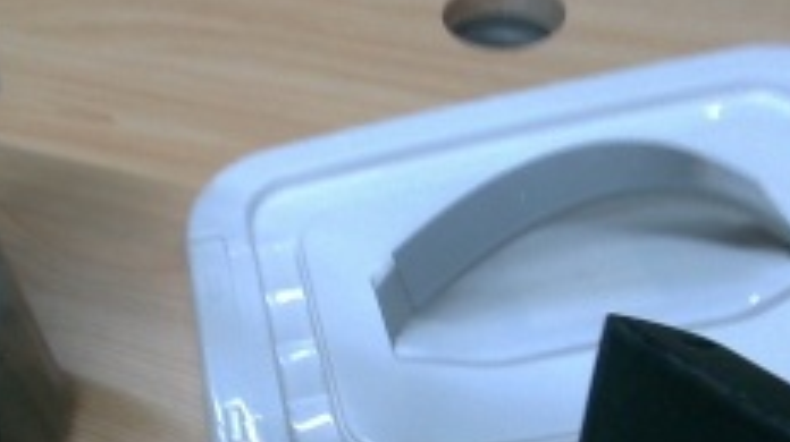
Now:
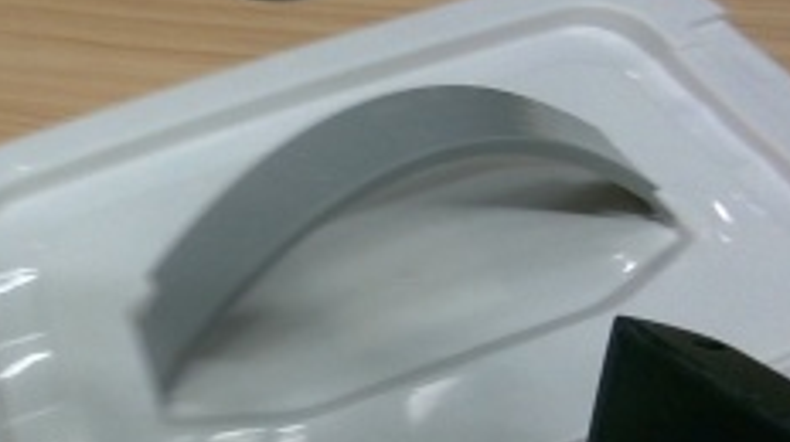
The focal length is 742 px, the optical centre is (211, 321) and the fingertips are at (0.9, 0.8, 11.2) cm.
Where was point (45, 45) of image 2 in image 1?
[305, 71]
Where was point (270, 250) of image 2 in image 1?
[484, 249]
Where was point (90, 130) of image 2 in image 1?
[345, 143]
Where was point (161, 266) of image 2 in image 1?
[400, 250]
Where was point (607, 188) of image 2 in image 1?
[759, 229]
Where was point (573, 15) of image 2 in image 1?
[757, 85]
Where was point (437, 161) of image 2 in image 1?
[621, 196]
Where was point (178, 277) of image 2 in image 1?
[413, 260]
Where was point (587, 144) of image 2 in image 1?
[747, 193]
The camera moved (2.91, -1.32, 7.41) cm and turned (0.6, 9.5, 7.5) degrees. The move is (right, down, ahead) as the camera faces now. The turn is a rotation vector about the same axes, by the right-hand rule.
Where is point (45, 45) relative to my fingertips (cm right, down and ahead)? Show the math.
Match in image 1: (305, 71)
Lens distortion: small
Without the rotation = (305, 71) rotated by (-0.6, -9.5, -7.5) degrees = (149, 78)
Parallax in x = 149 - 45 = 104 px
Pixels from centre = 149 - 211 = -62 px
Depth = (focal length * move right - pixels from centre * move ahead) / parallax = (742 * 2.91 - (-62) * 7.41) / 104 = (2159.22 - (-459.42)) / 104 = 2618.64 / 104 = 25.2 cm
Right of the camera = (x - centre x) * depth / focal length = (45 - 211) * 25.2 / 742 = -5.6 cm
Down from the camera = (y - centre y) * depth / focal length = (45 - 321) * 25.2 / 742 = -9.4 cm
Offset = (right, down, depth) - fingertips = (-5.6, -9.4, 25.2) - (0.9, 0.8, 11.2) = (-6.5, -10.2, 14.0) cm
Would closing now pinch that exact spot? no
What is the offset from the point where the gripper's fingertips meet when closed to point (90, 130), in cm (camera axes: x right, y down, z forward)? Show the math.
Match in image 1: (345, 143)
Lens distortion: small
Without the rotation = (345, 143) rotated by (-0.6, -9.5, -7.5) degrees = (197, 146)
Parallax in x = 197 - 90 = 107 px
Pixels from centre = 197 - 211 = -14 px
Depth = (focal length * move right - pixels from centre * move ahead) / parallax = (742 * 2.91 - (-14) * 7.41) / 107 = (2159.22 - (-103.74)) / 107 = 2262.96 / 107 = 21.1 cm
Right of the camera = (x - centre x) * depth / focal length = (90 - 211) * 21.1 / 742 = -3.4 cm
Down from the camera = (y - centre y) * depth / focal length = (130 - 321) * 21.1 / 742 = -5.4 cm
Offset = (right, down, depth) - fingertips = (-3.4, -5.4, 21.1) - (0.9, 0.8, 11.2) = (-4.3, -6.2, 9.9) cm
Would closing now pinch that exact spot? no
